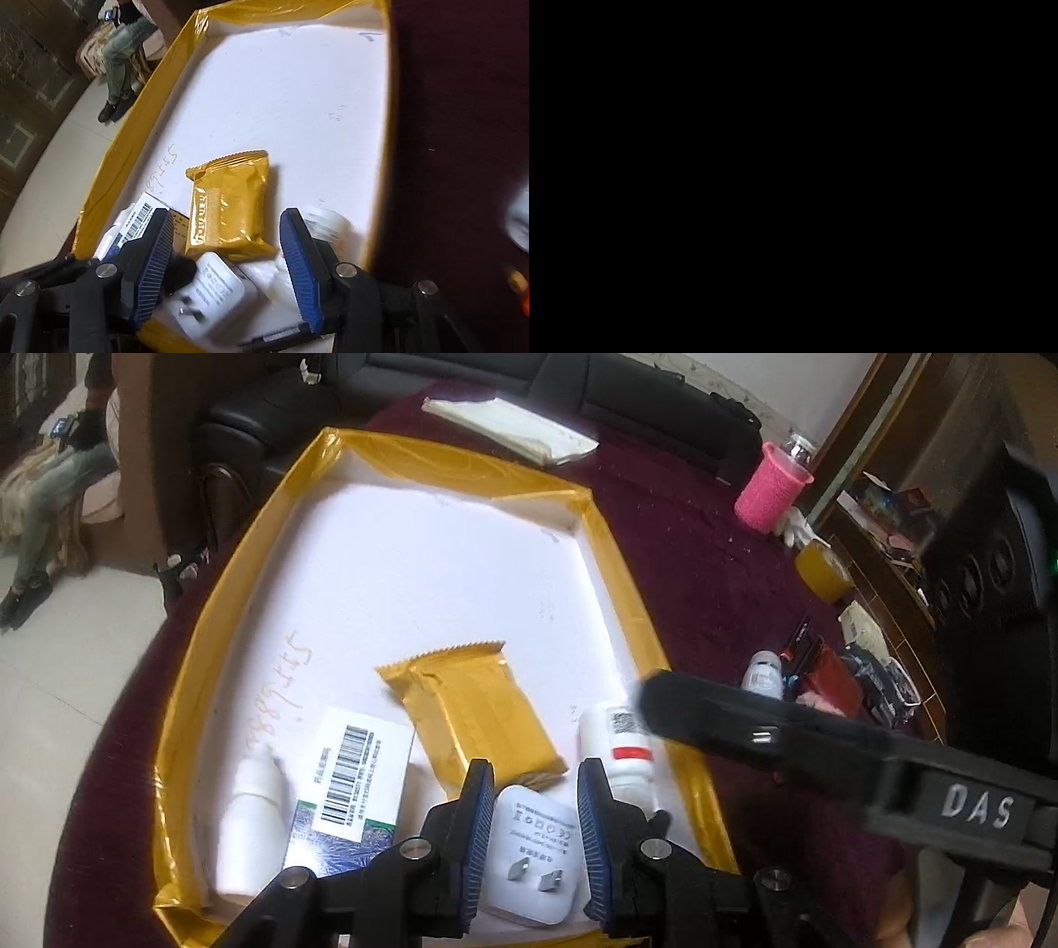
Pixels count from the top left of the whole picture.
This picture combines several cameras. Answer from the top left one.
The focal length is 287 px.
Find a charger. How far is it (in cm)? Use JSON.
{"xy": [216, 289], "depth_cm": 15.3}
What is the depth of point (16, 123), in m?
2.332
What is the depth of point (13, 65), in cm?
218.3
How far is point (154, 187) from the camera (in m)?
0.255
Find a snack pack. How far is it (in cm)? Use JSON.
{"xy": [230, 205], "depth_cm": 18.2}
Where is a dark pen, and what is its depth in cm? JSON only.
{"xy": [276, 338], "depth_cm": 13.7}
